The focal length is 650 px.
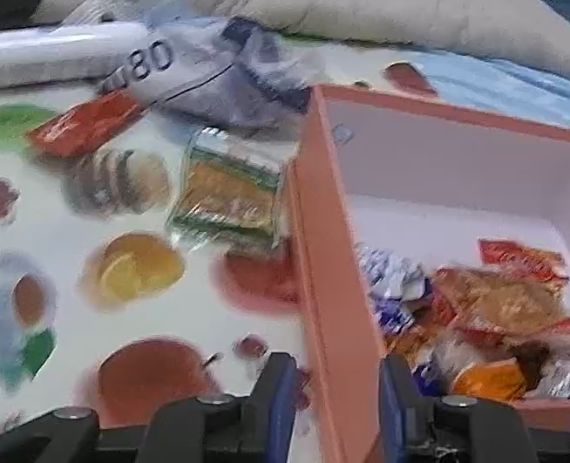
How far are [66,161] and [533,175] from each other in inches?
18.61

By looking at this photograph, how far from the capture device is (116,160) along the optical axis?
612mm

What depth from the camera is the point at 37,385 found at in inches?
16.21

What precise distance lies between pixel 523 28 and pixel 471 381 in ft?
2.542

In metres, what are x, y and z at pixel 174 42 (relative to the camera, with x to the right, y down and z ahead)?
(-0.118, -0.198, 0.663)

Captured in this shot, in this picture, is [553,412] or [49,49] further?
[49,49]

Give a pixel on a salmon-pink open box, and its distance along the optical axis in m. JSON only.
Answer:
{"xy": [331, 228], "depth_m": 0.453}

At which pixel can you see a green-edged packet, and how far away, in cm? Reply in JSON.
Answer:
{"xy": [227, 188], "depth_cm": 59.6}

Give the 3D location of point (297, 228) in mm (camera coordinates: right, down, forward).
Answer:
(10, -2, 545)

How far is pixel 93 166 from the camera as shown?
1.961 ft

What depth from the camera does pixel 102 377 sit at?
431 mm

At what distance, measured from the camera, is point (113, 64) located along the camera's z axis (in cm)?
68.8

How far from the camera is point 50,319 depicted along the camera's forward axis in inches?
18.05

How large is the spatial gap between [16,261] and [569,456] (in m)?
0.478

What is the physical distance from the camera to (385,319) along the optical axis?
460 millimetres

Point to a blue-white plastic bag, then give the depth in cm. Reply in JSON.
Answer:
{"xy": [218, 63], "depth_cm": 65.2}

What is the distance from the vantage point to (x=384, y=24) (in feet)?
3.017

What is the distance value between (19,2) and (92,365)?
0.508 meters

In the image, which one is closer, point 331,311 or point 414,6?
point 331,311

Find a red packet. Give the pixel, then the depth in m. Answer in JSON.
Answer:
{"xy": [83, 125], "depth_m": 0.614}

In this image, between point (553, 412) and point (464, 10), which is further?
point (464, 10)

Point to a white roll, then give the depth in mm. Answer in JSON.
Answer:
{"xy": [52, 54], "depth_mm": 653}
